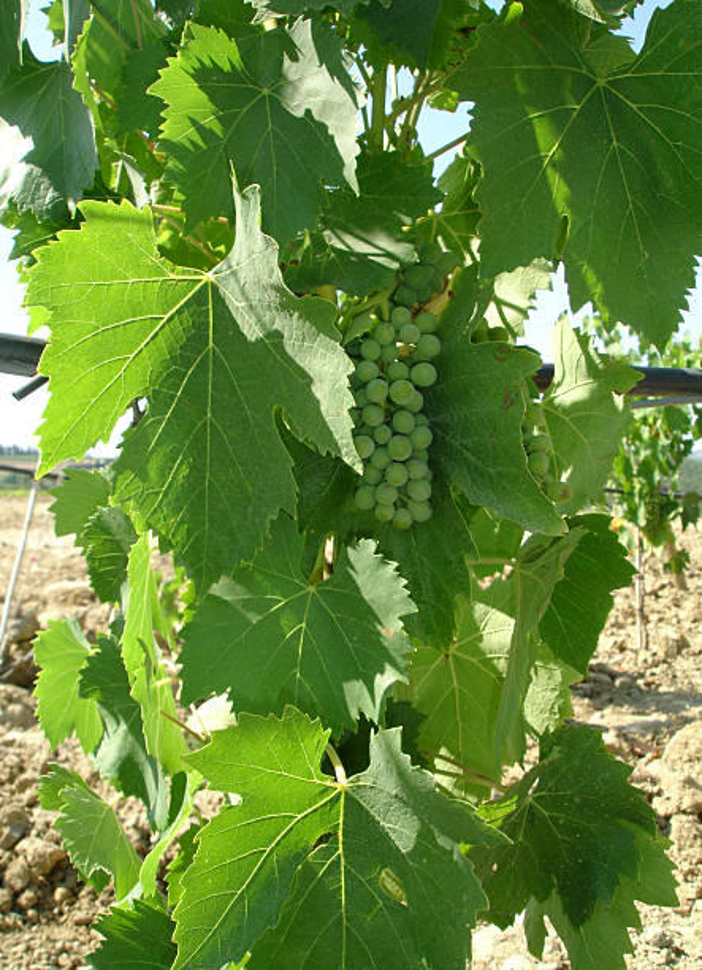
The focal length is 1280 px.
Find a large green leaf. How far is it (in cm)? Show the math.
Pixel: (189, 378)
Opposite edges: (84, 203), (278, 511)
Size in the image = √((278 − 84)² + (511 − 203)²) = 364 px
True size ≈ 16.5 cm
Depth = focal length × true size ÷ size in the image = 1280 × 16.5 ÷ 364 = 58.0 cm
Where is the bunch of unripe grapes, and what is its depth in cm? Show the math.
Pixel: (395, 417)
Opposite edges: (393, 525), (398, 306)
Size in the image = √((398 − 393)² + (525 − 306)²) = 219 px
True size ≈ 10.7 cm
Depth = focal length × true size ÷ size in the image = 1280 × 10.7 ÷ 219 = 62.5 cm
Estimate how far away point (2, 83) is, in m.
0.69
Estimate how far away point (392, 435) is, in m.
0.63
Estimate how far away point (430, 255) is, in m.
0.65
